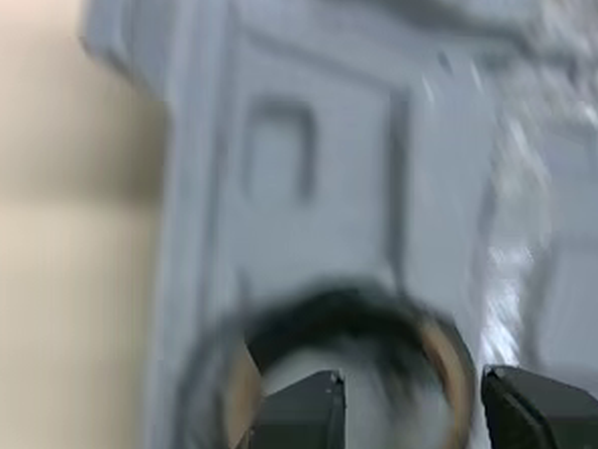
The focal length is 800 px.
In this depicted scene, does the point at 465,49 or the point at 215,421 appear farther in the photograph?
the point at 465,49

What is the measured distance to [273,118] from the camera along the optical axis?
164 mm

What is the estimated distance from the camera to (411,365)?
0.138m

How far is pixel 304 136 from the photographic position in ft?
0.536

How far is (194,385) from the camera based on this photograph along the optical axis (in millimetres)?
134

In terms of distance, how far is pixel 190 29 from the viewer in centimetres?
15.5

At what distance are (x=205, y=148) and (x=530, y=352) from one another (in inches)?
2.90

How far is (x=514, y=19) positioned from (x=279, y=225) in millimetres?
72

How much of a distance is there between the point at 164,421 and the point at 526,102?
0.334ft

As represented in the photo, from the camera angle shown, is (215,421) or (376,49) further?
(376,49)

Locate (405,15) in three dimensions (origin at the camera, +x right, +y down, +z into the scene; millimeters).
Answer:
(23, -44, 174)

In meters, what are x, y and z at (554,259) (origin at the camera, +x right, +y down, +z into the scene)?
(0.052, 0.007, 0.160)

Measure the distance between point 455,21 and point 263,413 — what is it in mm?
117

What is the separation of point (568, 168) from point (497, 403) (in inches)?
3.61

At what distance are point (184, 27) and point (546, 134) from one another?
7.7 centimetres

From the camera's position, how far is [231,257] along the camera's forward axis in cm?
14.9

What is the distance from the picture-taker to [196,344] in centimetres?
13.8

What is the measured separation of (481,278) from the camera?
156mm

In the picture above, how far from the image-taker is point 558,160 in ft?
0.551

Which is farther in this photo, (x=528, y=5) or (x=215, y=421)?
(x=528, y=5)

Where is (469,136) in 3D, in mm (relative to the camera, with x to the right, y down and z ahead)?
(36, -18, 168)
